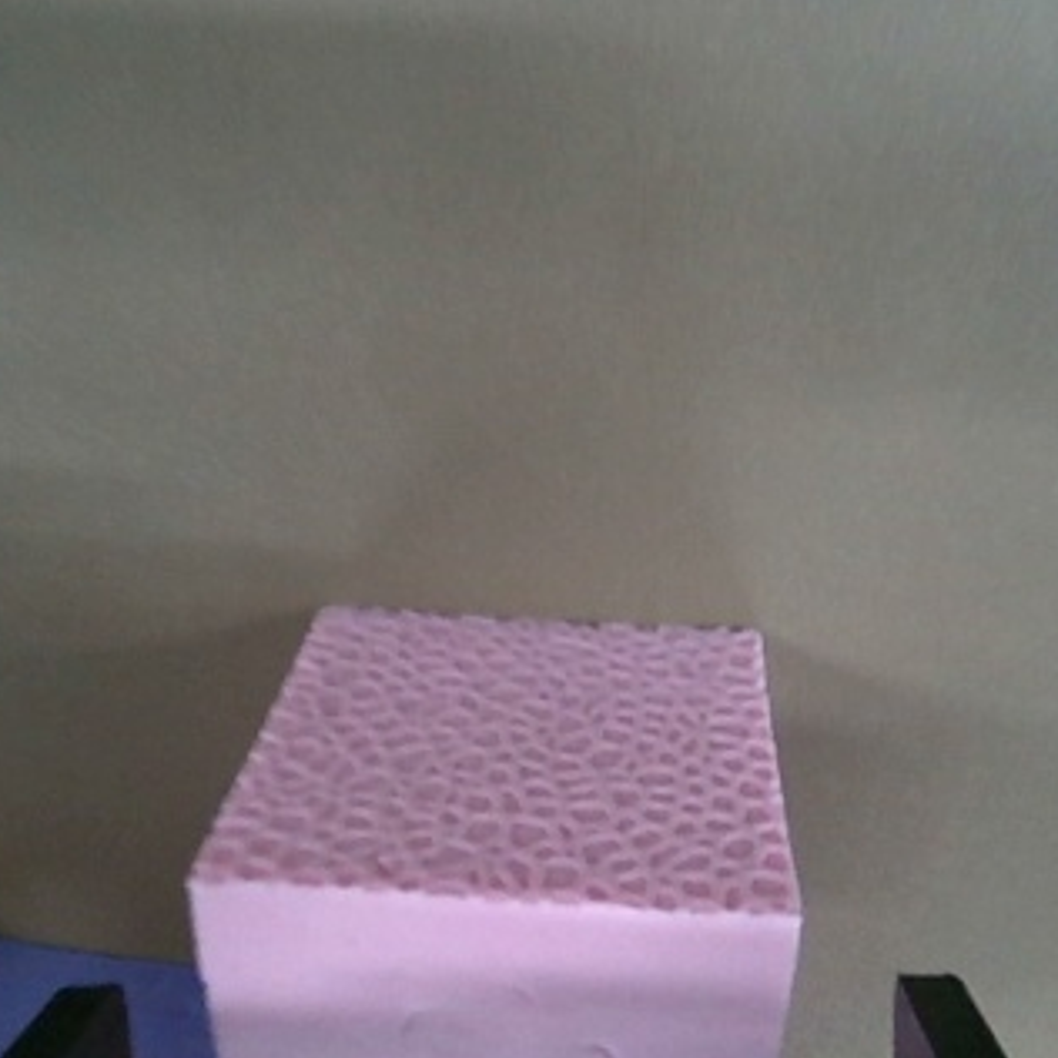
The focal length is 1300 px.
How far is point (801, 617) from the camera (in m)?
0.176
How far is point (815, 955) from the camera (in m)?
0.199
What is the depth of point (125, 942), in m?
0.202
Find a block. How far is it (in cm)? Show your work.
Location: (500, 895)
Endpoints: (203, 963), (792, 980)
Size in pixels = sqrt((792 - 203)^2 + (980 - 963)^2) = 589 px
Real size ≈ 5.8 cm
Distance = focal length * real size / size in pixels = 1300 * 5.8 / 589 = 12.8 cm
